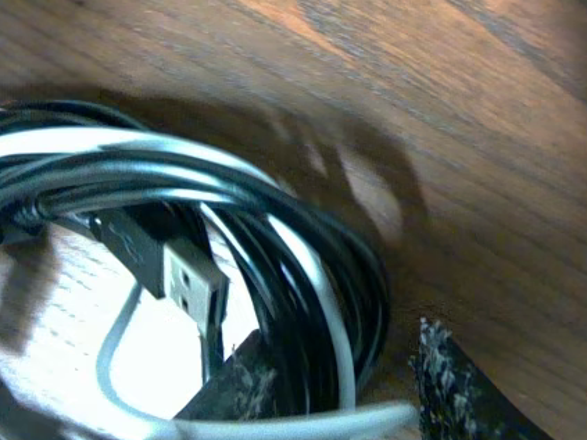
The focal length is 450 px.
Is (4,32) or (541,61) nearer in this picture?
(541,61)

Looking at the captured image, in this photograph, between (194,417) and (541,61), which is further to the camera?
(541,61)

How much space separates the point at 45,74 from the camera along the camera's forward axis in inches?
4.28

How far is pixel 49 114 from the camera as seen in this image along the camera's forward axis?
10.1 cm

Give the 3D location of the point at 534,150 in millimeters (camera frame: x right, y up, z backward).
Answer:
(50, 14, -87)

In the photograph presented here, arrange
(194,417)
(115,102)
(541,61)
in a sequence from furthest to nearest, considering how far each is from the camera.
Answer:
1. (115,102)
2. (541,61)
3. (194,417)

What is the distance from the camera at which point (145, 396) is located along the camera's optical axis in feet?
0.36

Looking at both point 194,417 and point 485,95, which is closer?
point 194,417

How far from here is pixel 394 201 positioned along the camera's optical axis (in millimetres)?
95

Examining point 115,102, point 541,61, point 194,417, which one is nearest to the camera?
point 194,417

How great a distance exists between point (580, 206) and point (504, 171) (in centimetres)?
1.7

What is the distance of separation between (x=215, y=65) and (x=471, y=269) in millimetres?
71

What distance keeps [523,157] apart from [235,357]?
0.227 feet

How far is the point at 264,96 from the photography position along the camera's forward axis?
9.8 centimetres

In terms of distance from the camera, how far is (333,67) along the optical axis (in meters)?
0.10

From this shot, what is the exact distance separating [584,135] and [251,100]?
0.229 feet

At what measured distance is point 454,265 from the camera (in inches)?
3.66

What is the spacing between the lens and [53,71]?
108mm

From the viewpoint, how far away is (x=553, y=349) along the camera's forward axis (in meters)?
0.09

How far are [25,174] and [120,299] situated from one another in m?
0.03

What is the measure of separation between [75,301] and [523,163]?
0.346ft

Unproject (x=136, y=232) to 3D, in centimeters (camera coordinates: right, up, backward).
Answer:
(-3.1, -0.2, -9.2)

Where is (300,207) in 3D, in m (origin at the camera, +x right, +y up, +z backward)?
(0.002, 0.002, -0.087)
